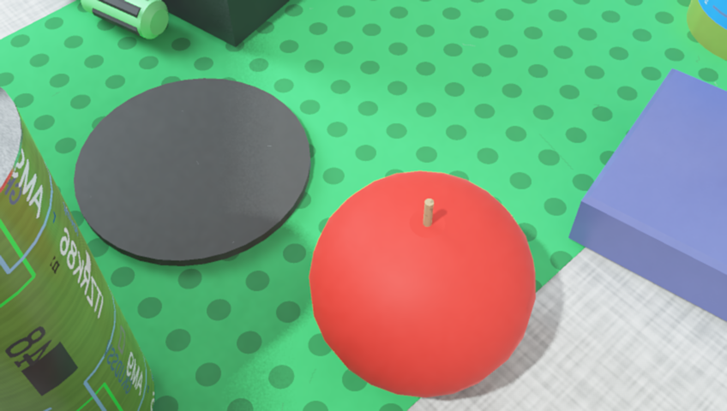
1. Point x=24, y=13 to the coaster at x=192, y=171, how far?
about 137 mm
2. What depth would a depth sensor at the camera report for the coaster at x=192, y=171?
about 320 mm
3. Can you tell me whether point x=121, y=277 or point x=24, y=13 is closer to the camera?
point x=121, y=277
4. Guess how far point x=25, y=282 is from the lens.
about 173 mm
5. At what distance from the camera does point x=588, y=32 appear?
about 372 mm
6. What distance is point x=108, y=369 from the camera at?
about 221 mm
